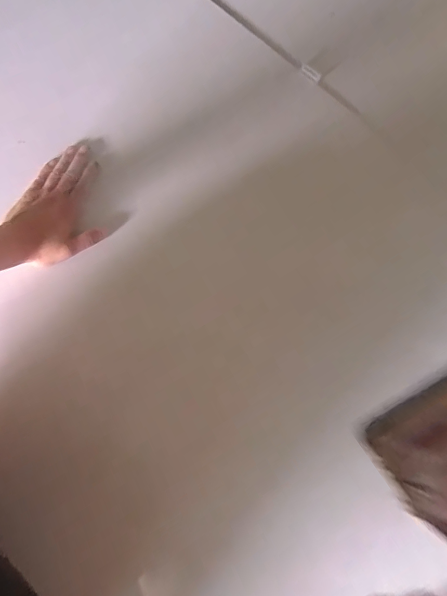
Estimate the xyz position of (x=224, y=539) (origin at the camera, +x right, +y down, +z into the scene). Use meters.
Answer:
(-0.002, 0.320, 0.610)

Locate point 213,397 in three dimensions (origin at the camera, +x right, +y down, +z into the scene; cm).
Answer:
(-1.7, 14.4, 63.7)

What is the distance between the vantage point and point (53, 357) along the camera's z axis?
554 millimetres

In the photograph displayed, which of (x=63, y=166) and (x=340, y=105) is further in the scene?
(x=340, y=105)

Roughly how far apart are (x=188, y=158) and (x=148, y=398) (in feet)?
1.19

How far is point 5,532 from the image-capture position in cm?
55.4

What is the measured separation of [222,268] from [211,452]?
26.7 cm

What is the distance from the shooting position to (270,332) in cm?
63.9

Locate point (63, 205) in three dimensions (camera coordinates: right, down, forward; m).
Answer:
(-0.220, -0.127, 0.517)

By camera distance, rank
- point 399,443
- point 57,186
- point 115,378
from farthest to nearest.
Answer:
point 115,378
point 57,186
point 399,443

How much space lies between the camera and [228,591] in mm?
589

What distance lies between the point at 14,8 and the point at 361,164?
24.46 inches

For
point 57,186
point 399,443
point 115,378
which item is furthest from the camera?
point 115,378

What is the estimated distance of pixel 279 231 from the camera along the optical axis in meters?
0.60

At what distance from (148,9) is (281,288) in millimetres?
525

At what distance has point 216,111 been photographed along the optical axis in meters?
0.59

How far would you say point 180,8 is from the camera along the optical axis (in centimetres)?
62.0

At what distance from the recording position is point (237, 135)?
0.58 meters

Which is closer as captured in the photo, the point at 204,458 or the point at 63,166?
the point at 63,166

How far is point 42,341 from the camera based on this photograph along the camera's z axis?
0.54m

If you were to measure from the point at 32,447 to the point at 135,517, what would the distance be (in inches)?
6.77

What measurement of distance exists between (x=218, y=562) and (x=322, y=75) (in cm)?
73.5

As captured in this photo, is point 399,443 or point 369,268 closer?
point 399,443
